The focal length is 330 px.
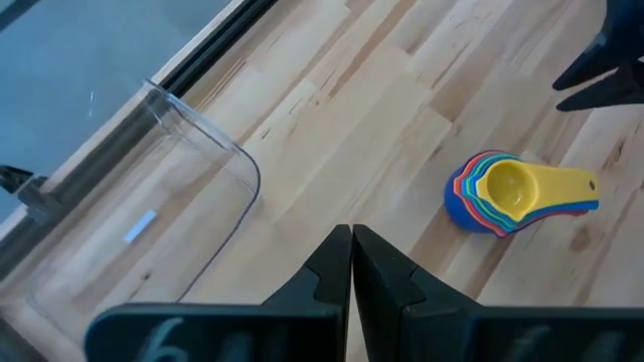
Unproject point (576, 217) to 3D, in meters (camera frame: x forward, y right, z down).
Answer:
(0.380, 0.297, 0.040)

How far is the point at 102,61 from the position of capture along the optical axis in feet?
4.354

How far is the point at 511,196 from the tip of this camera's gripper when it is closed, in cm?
26.7

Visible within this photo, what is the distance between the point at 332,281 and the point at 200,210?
1.056ft

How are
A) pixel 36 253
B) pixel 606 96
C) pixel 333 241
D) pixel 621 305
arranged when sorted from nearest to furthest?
pixel 333 241 → pixel 606 96 → pixel 36 253 → pixel 621 305

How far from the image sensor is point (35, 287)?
1.082 feet

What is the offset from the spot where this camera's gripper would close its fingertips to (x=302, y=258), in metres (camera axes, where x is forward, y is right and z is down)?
(0.243, -0.034, 0.062)

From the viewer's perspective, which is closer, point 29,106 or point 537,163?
point 537,163

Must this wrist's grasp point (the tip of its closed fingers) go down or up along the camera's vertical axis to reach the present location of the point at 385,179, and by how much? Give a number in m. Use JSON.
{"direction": "up", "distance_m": 0.024}

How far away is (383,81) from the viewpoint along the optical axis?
0.406 metres

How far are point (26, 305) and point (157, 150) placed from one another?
20.0 cm

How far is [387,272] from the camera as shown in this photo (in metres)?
0.072

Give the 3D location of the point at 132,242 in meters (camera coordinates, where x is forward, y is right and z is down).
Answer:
(0.346, -0.205, 0.063)

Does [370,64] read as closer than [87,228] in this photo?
No

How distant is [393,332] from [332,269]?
0.058ft

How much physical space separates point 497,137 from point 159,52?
1.398 metres

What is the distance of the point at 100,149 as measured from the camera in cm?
35.3

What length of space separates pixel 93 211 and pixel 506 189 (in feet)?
1.414

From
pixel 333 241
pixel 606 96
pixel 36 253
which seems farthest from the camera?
pixel 36 253

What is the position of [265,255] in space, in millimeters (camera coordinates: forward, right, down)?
(351, -64, 78)

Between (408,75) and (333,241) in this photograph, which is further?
(408,75)

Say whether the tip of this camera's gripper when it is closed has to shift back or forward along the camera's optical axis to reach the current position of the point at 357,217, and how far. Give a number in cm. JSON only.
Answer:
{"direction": "forward", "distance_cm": 25.7}

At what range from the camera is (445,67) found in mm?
415

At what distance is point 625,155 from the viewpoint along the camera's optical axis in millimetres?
402

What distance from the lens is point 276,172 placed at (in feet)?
1.222

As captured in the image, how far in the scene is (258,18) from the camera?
0.414m
